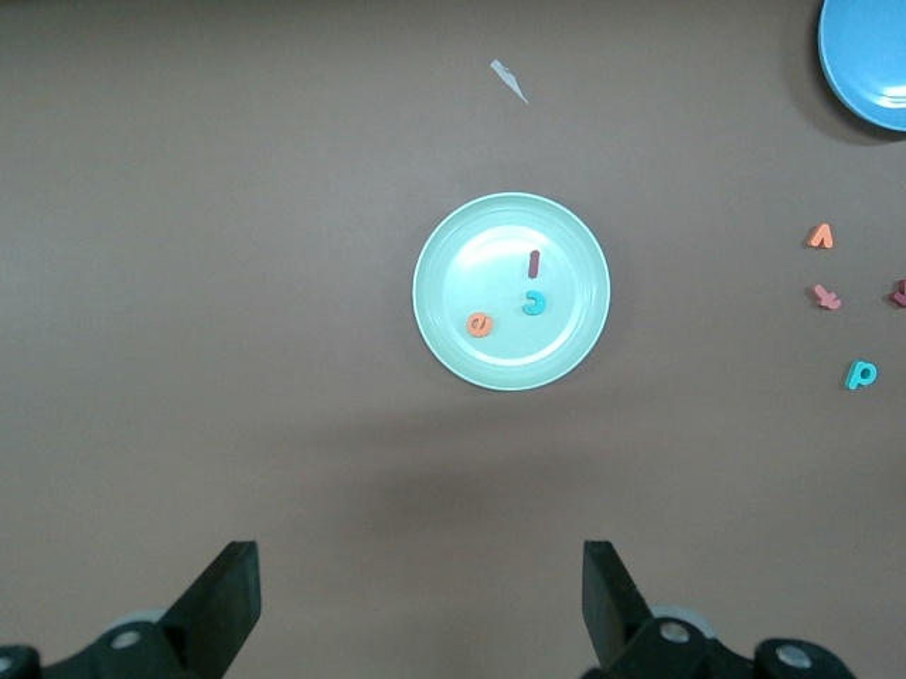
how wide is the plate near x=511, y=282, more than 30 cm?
no
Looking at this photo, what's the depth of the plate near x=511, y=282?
The plate near x=511, y=282 sits about 56.6 cm away.
